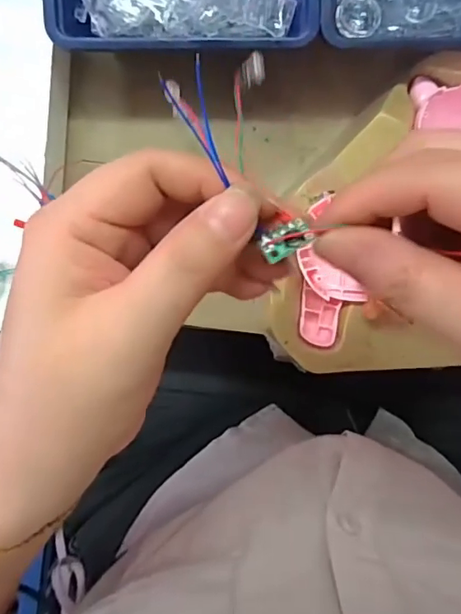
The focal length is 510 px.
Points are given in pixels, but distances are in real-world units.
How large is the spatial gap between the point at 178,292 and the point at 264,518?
173 millimetres

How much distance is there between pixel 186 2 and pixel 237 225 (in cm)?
18.3

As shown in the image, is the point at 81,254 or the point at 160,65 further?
the point at 160,65

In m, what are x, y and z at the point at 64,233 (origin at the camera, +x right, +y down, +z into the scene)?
(-0.047, -0.022, 0.146)

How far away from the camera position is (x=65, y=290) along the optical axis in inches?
5.75

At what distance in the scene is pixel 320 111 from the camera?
31.3 cm

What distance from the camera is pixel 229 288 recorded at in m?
0.17

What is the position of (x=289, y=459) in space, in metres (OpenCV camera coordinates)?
(0.034, 0.082, 0.300)

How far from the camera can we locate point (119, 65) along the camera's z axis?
308 mm

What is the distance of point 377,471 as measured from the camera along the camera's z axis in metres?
0.29

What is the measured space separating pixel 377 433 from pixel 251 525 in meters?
0.14

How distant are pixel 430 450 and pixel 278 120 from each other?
255 mm

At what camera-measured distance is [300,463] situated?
29.7cm

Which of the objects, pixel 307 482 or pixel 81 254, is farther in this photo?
pixel 307 482

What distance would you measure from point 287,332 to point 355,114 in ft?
0.47

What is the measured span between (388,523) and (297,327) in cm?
10.7

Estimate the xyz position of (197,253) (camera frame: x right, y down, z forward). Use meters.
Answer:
(-0.009, -0.016, 0.142)

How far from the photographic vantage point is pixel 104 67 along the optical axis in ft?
1.00

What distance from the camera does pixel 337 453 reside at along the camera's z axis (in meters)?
0.30

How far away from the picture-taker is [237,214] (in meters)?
0.15
